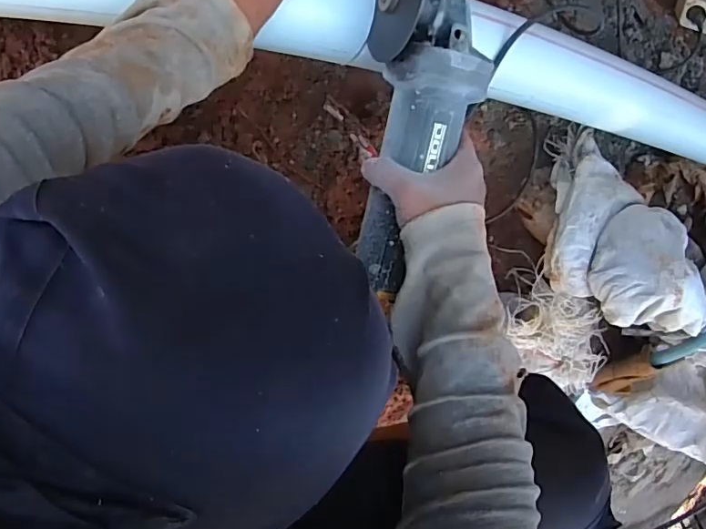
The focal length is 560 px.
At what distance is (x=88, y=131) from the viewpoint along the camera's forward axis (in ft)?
0.884

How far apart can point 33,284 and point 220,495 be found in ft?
0.298

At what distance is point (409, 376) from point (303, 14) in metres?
0.306

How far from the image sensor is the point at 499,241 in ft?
2.551

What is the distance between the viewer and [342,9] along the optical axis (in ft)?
1.377

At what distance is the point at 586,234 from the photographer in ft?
2.052

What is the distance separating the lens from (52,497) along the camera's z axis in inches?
5.82

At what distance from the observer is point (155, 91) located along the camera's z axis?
0.308 metres

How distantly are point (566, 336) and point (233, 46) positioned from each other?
632 mm

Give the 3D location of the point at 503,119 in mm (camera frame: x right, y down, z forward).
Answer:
(202, -183, 700)

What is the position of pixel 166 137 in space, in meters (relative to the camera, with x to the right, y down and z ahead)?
(-0.202, -0.138, 0.576)

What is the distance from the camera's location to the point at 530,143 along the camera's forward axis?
28.06 inches

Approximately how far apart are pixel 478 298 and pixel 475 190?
0.090 m

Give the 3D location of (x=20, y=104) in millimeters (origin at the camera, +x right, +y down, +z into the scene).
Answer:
(-164, -78, 235)

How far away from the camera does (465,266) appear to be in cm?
39.1

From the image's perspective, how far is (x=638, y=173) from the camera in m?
0.809

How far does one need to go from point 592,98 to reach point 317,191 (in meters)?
0.320
